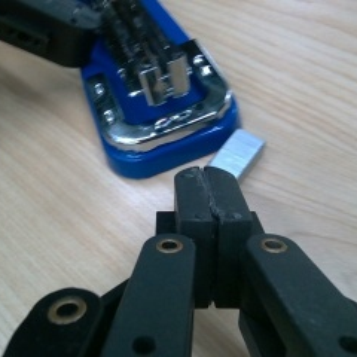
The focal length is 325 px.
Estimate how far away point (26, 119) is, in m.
0.15
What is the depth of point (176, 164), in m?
0.13
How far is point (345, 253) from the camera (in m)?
0.10
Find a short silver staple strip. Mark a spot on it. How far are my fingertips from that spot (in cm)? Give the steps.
Where the fingertips would meet: at (202, 196), depth ≈ 11.2 cm
Short silver staple strip: at (238, 155), depth ≈ 12.1 cm
Ahead = object depth - fingertip depth = 12.1 - 11.2 = 0.9 cm
Right of the fingertips ≈ 1.5 cm
Down from the fingertips ≈ -1.5 cm
Straight-line distance = √(ahead² + right² + down²) = √(0.9² + 1.5² + (-1.5)²) = 2.3 cm
